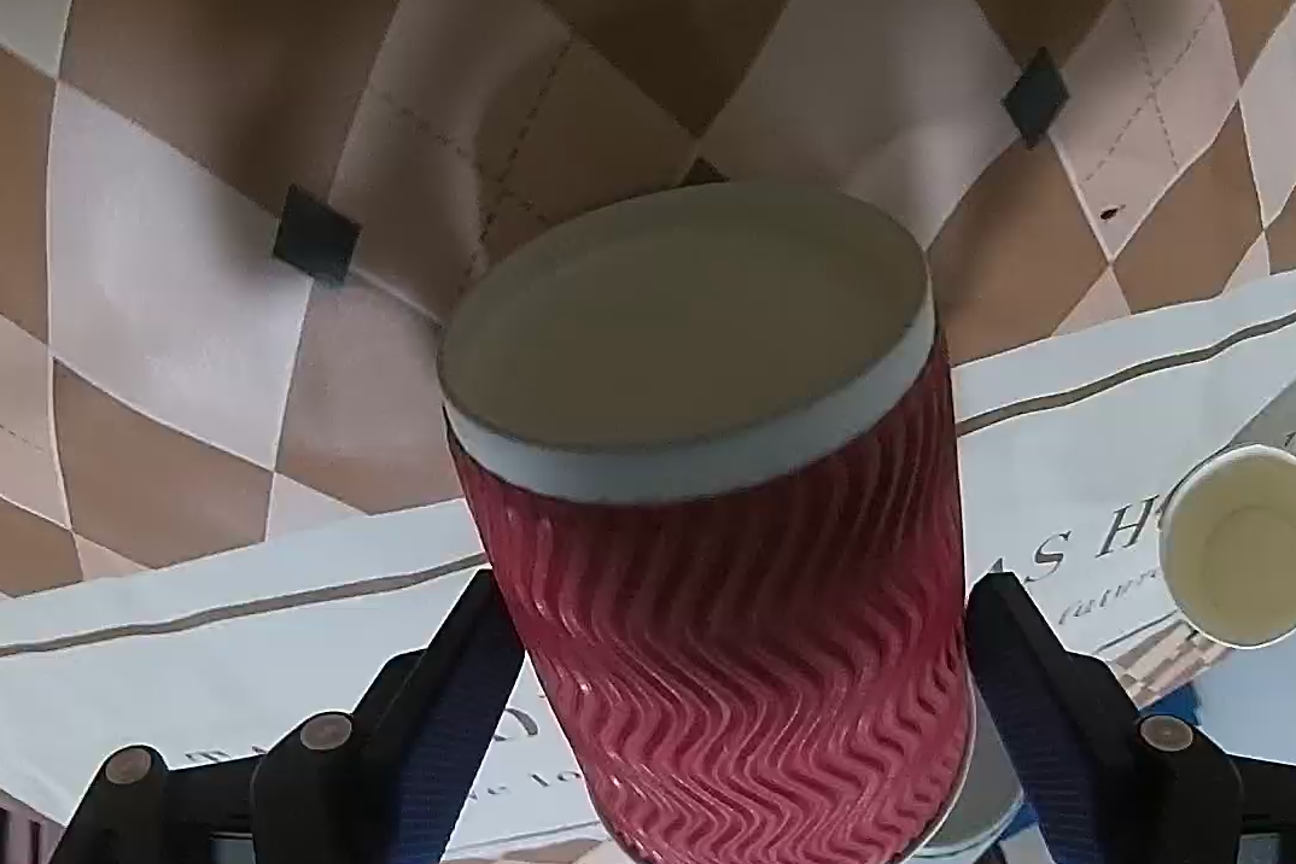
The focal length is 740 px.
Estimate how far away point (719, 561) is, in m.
0.079
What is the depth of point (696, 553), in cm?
7.9
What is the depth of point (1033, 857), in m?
1.028
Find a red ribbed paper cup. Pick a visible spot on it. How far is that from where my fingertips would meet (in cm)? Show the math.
Where the fingertips would meet: pixel (748, 590), depth: about 12.9 cm
Red ribbed paper cup: pixel (699, 391), depth: about 7.9 cm
Ahead = object depth - fingertip depth = 7.9 - 12.9 = -5.0 cm
Right of the fingertips: about -0.6 cm
Down from the fingertips: about -3.6 cm
Total distance = sqrt(ahead^2 + right^2 + down^2) = sqrt((-5.0)^2 + (-0.6)^2 + (-3.6)^2) = 6.2 cm
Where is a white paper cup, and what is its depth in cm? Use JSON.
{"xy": [1255, 527], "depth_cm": 22.2}
